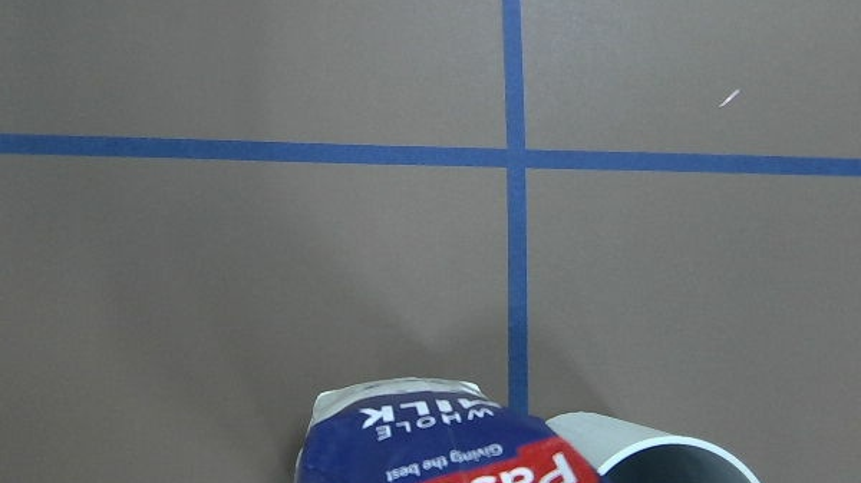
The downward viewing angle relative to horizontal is 80°.
